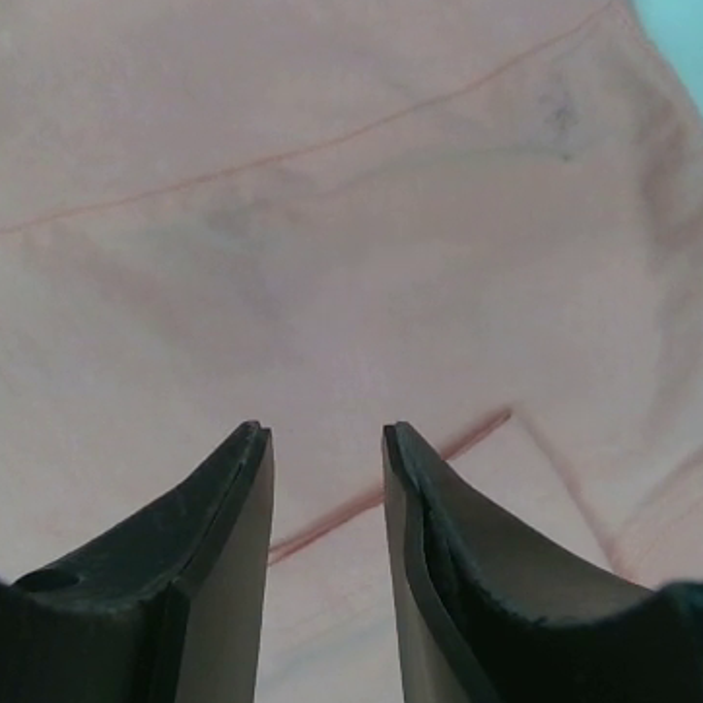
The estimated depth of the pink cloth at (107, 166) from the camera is 18.6 cm.
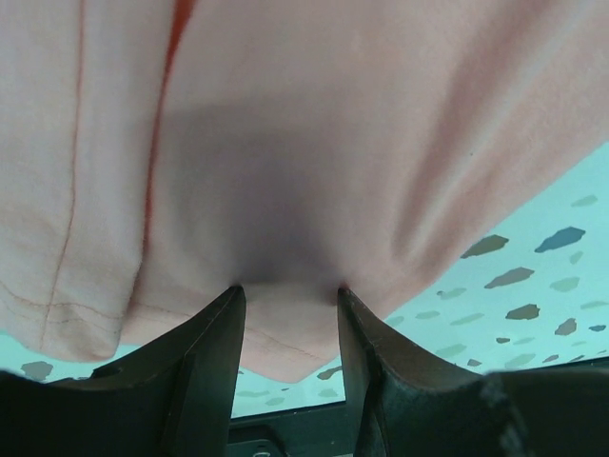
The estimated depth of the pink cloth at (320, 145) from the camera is 10.8 cm.
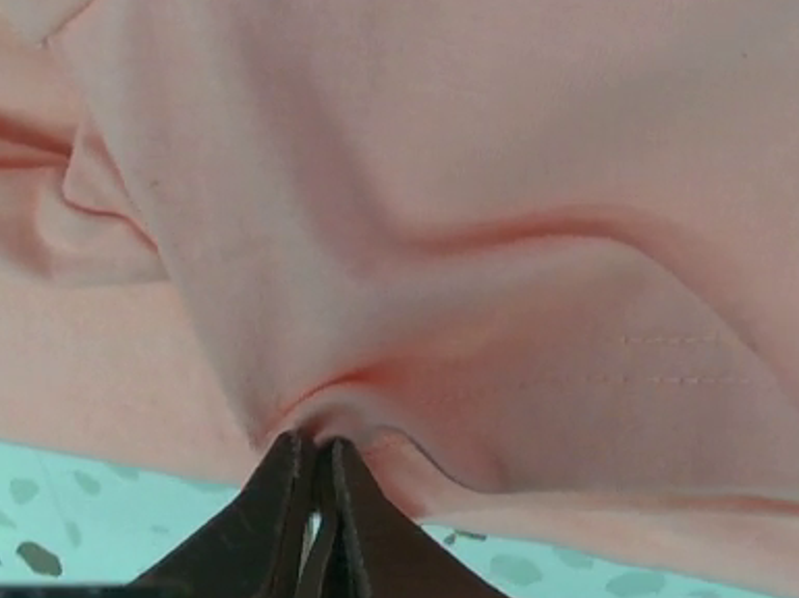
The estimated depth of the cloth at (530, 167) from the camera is 13.5 cm.
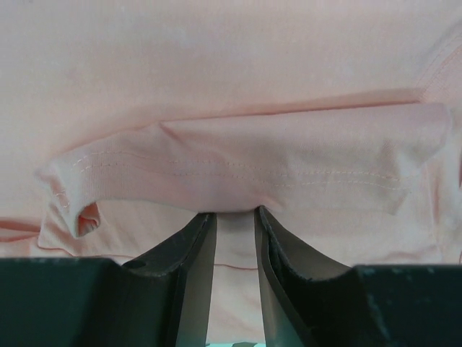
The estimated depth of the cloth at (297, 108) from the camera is 14.2 cm.
